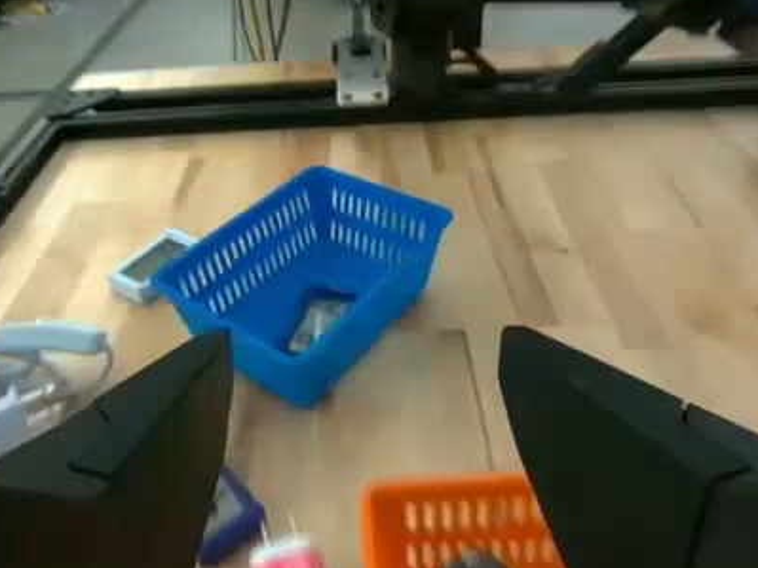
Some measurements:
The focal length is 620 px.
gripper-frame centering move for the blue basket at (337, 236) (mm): right 4, then down 92
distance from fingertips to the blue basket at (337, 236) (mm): 335
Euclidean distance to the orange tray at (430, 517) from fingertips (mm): 161
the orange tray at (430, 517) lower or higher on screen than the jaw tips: lower
